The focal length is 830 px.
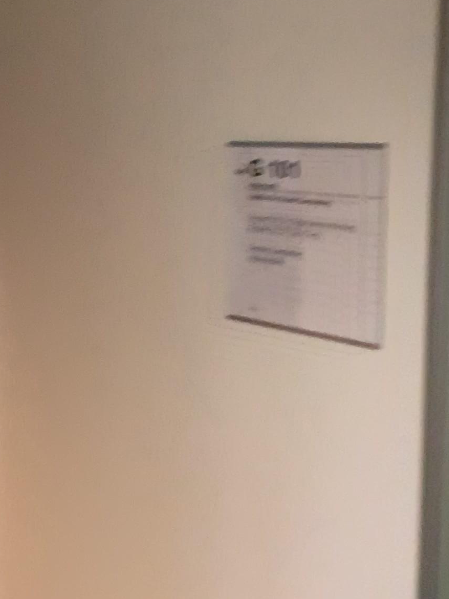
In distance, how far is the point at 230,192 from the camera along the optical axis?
3.24 feet

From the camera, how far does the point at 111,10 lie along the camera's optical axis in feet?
3.56

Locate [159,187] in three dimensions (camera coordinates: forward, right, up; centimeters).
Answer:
(107, -8, 14)

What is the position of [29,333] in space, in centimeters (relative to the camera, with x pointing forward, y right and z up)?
(133, -31, -5)

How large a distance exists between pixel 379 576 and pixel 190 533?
29 centimetres

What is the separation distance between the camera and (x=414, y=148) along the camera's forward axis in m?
0.83

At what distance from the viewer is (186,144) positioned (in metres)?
1.02

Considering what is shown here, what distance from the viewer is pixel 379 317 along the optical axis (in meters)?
0.89

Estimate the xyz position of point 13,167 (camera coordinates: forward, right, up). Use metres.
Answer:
(1.30, -0.33, 0.21)

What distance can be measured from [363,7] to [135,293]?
0.49m

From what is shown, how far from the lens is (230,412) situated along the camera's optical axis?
41.0 inches

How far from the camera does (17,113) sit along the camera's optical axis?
1278 millimetres

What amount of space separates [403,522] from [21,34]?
88 cm

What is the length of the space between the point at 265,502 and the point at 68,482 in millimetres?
401

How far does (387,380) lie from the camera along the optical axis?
891mm

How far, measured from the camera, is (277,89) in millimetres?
923

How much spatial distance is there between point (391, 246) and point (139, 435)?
0.48 metres
